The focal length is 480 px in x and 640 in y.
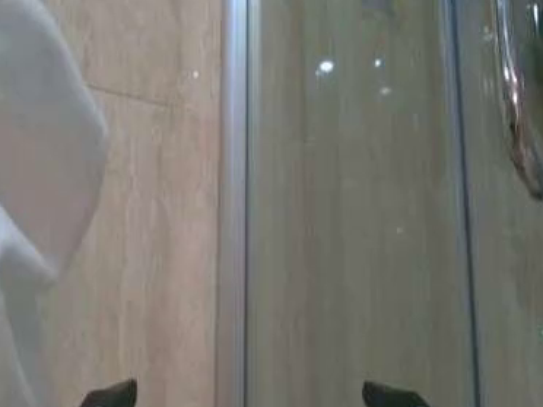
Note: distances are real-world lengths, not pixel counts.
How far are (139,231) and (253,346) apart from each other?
194 millimetres

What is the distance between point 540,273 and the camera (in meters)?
0.337

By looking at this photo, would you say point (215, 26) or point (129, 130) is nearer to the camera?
point (129, 130)

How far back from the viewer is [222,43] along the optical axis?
29.33 inches

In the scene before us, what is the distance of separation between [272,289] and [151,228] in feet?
0.580

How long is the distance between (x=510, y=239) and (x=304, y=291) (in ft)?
0.933

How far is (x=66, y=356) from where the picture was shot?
564mm

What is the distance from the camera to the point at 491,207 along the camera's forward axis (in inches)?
14.25

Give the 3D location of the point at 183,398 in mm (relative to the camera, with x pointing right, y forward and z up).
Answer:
(-117, 629, -198)

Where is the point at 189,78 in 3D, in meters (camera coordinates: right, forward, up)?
(-0.121, 0.711, 0.139)

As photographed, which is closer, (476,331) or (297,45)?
(476,331)

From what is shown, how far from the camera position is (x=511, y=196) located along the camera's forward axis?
35.4 centimetres

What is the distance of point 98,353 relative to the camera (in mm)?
584

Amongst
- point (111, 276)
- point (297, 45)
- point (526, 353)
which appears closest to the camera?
point (526, 353)

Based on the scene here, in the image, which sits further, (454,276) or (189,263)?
(189,263)

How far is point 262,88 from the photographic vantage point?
721mm

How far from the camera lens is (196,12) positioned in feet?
2.415

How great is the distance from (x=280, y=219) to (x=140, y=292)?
0.674ft

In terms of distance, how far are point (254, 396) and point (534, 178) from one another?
0.407 meters

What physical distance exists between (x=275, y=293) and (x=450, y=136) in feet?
1.034

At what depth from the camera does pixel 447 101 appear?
402 millimetres

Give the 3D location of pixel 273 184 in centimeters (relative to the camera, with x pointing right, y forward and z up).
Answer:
(0.4, 68.7, 1.9)

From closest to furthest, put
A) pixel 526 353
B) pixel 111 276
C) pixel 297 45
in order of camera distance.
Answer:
pixel 526 353 < pixel 111 276 < pixel 297 45
